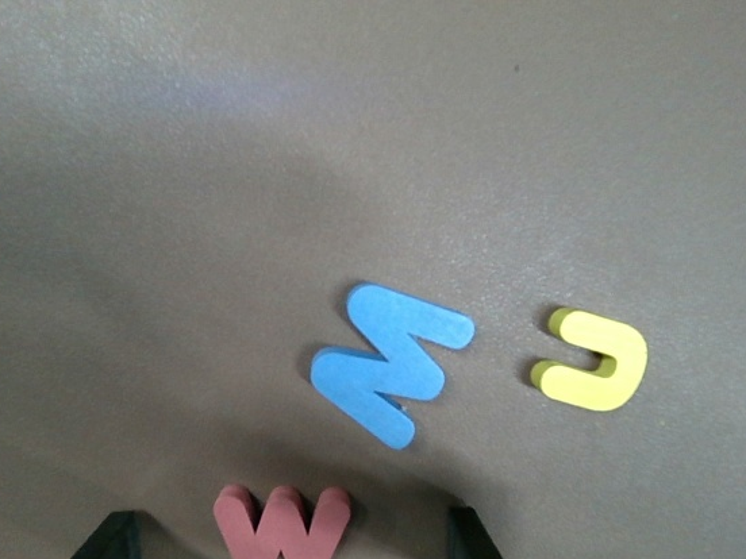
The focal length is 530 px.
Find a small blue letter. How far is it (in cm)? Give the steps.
Location: (360, 381)
Edges: (351, 416), (420, 300)
Span in pixels = √((420 - 351)² + (416 - 300)²) = 135 px
Physical span ≈ 3.4 cm
Depth = focal length × physical span / span in pixels = 530 × 3.4 / 135 = 13.3 cm
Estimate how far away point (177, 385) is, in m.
0.140
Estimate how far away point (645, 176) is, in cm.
13.1
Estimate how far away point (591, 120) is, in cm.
13.0
